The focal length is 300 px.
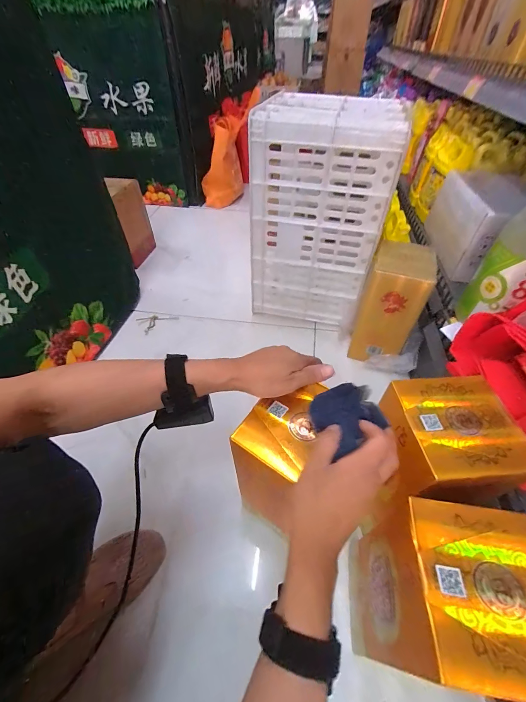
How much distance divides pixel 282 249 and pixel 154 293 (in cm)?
51.7

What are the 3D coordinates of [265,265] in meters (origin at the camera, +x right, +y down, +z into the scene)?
(0.008, -0.235, 0.817)

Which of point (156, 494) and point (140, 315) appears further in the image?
point (140, 315)

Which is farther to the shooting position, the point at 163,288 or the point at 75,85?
the point at 75,85

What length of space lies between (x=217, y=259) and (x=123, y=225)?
1.170 feet

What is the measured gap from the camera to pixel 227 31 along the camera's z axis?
1649 mm

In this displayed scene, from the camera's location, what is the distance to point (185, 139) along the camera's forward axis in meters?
1.433

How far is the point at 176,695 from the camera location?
1.310 ft

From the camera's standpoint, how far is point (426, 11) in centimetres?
150.2

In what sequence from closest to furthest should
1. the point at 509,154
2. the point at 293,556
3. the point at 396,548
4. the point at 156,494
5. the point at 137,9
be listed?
the point at 293,556
the point at 396,548
the point at 156,494
the point at 509,154
the point at 137,9

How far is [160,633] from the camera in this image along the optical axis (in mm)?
448

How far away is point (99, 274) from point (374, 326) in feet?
2.443

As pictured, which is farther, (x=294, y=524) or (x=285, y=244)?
(x=285, y=244)

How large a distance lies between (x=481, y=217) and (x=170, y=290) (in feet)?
3.014

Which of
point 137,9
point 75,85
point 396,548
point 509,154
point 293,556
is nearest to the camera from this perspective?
point 293,556

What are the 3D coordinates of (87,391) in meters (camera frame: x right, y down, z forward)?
(-0.171, 0.040, 0.289)

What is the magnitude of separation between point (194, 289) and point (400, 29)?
7.174ft

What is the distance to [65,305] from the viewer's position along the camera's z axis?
0.698 meters

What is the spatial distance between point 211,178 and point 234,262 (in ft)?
2.265

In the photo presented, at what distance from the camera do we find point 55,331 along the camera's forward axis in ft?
2.156

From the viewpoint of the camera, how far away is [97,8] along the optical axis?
44.37 inches

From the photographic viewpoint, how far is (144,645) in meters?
0.439

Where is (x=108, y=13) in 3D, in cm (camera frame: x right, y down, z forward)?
(-58.8, -128.6, 113.0)
